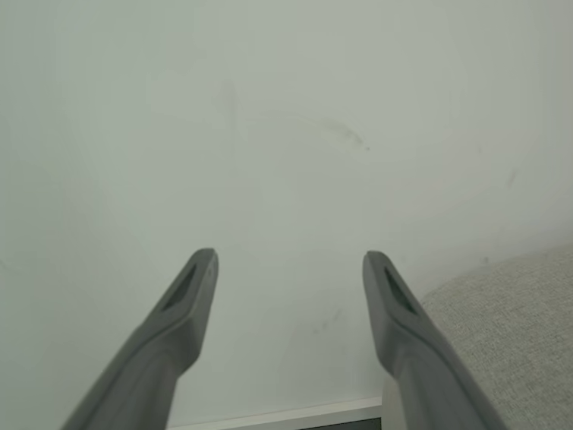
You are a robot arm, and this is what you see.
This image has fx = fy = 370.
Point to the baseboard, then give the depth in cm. (266, 428), 51 centimeters
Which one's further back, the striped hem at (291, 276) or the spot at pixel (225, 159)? Not in the image
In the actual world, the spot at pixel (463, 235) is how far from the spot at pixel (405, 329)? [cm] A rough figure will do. 36 centimeters
